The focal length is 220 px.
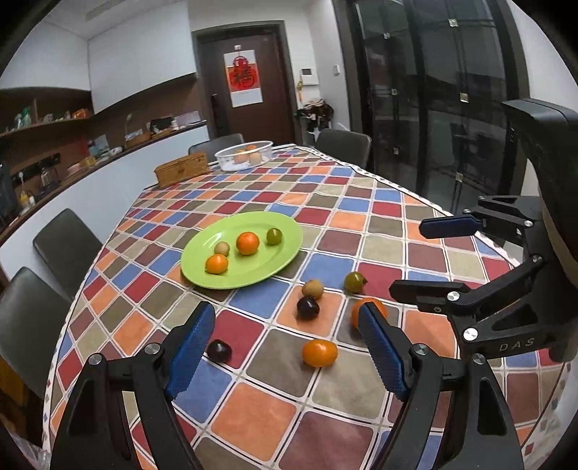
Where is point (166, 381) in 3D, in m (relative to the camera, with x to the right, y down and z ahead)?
(-0.044, 0.050, 0.062)

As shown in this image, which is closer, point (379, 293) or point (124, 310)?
point (379, 293)

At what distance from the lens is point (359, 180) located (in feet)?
1.989

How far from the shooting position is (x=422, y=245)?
13.31 inches

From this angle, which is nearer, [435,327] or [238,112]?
[435,327]

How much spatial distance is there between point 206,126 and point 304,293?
1952 mm

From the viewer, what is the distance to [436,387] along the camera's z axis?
52 mm

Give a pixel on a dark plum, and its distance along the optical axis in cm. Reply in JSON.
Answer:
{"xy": [219, 351], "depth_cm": 21.7}

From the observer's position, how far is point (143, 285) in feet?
1.155

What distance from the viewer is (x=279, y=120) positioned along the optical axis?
2277mm

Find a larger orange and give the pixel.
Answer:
(379, 304)

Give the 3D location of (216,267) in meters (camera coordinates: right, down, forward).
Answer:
(-0.108, 0.034, 0.331)

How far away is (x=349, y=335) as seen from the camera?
23.2 cm

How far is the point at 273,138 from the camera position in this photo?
2.374 metres

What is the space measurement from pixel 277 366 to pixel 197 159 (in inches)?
37.31

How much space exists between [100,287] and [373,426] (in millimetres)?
545

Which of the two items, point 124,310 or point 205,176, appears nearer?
point 124,310

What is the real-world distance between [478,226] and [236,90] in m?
2.549

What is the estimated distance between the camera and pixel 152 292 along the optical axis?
0.333m
